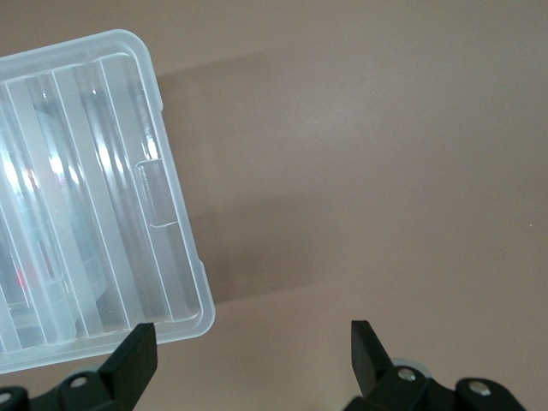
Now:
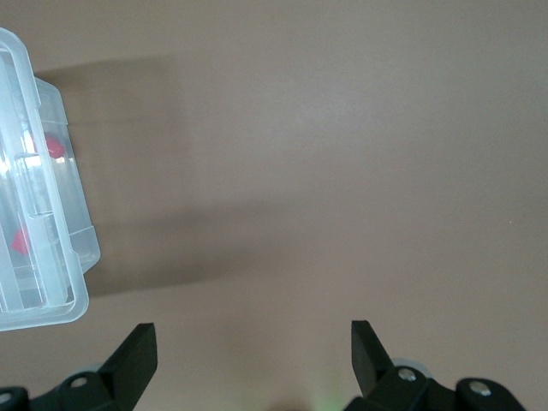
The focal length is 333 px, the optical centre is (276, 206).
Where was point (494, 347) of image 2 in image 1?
[523, 358]
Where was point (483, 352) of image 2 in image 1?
[512, 364]
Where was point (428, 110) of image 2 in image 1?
[437, 116]
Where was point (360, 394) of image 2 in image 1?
on the gripper
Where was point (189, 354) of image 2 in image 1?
[205, 380]
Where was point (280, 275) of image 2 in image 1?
[293, 294]
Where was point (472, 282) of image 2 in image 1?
[495, 292]
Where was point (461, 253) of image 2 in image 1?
[481, 262]
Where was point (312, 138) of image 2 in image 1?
[318, 152]
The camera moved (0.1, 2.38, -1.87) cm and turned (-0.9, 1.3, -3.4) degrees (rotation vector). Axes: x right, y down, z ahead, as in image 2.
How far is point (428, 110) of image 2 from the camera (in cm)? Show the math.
Same point in image 1: (437, 116)
Lens distortion: small
Corrected for the turn = (437, 116) rotated by (0.9, -1.3, 3.4) degrees = (434, 121)
Shift in y = 121 - 110 = 11 px
Pixels from centre = 121 - 206 = -85 px
Depth = (focal length * move down - pixels from centre * move ahead) / shift = (333 * 2.38 - (-85) * (-1.87)) / 11 = (792.54 - 158.95) / 11 = 633.59 / 11 = 57.6 cm
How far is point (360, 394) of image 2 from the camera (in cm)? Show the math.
Same point in image 1: it moves with the camera, so can't triangulate
Depth by eye ≈ 67.6 cm
